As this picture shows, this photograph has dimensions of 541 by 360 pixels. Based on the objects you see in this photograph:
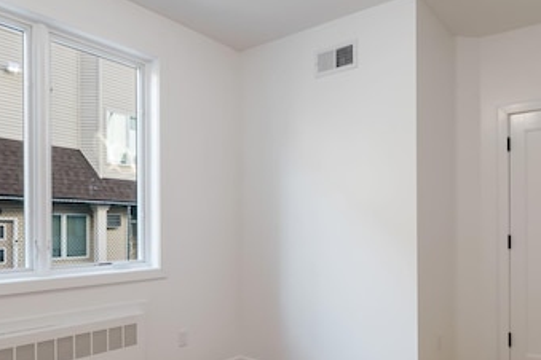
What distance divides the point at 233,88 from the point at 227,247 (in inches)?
55.2

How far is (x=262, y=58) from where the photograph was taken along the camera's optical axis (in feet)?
12.5

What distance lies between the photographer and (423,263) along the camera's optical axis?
2876 mm

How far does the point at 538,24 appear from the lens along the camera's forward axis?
3.32 metres

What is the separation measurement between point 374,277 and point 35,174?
2272 millimetres

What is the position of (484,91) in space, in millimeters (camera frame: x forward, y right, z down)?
(3510, 1721, -695)

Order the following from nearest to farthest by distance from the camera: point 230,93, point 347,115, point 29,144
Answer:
point 29,144 → point 347,115 → point 230,93

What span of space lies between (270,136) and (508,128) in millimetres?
1884

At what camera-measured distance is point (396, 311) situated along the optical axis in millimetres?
2852

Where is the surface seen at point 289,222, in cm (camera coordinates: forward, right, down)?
(351, 16, 36)

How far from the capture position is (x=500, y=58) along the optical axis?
3.47m

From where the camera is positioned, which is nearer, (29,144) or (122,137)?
(29,144)

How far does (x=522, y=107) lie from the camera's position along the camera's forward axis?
3317mm

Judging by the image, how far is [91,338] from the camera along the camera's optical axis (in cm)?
264

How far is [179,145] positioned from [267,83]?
0.94m

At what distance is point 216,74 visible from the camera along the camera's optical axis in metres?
3.79

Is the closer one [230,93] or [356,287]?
[356,287]

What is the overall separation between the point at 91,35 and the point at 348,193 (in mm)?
2023

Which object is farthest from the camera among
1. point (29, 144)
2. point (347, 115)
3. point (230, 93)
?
point (230, 93)

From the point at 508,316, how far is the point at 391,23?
236 cm

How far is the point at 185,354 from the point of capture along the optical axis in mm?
3280

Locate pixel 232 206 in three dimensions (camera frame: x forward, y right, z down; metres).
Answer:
(3.82, -0.33, 0.25)
